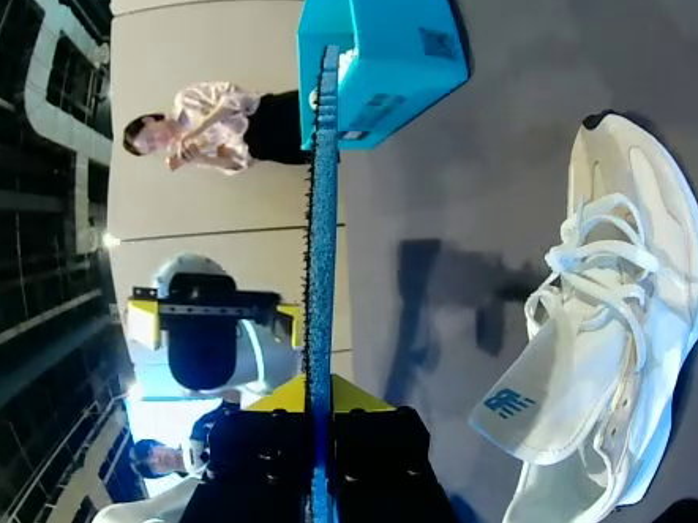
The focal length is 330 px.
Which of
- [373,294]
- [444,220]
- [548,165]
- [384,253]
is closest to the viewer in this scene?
[548,165]

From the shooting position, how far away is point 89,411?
400.2 cm

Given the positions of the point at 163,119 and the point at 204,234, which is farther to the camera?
the point at 204,234

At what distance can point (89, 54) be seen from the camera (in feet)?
12.089

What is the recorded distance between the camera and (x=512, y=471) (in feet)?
0.981

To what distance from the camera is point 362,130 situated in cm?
53.5

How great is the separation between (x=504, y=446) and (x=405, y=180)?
479 mm

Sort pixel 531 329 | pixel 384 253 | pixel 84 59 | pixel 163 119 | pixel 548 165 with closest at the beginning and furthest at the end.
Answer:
pixel 531 329 < pixel 548 165 < pixel 384 253 < pixel 163 119 < pixel 84 59

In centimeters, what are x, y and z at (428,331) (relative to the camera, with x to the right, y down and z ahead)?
(12.6, 10.9, 50.6)

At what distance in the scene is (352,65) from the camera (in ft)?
1.026

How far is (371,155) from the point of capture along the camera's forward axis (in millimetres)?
669

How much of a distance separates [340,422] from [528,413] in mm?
93

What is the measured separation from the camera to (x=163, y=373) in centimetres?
180.7

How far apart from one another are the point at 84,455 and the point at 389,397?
242.02 inches

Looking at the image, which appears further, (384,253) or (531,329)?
(384,253)

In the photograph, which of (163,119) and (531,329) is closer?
(531,329)

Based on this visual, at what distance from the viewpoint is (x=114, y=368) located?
501.5 centimetres

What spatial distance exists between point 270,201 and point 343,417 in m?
1.805

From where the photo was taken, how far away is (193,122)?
1.292 m

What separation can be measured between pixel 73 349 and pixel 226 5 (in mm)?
5431

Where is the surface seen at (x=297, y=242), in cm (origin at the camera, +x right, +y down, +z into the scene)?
(-29.3, -10.8, 188.2)

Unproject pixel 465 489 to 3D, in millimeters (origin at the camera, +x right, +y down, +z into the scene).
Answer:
(179, 335, 386)

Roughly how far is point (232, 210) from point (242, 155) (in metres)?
0.402
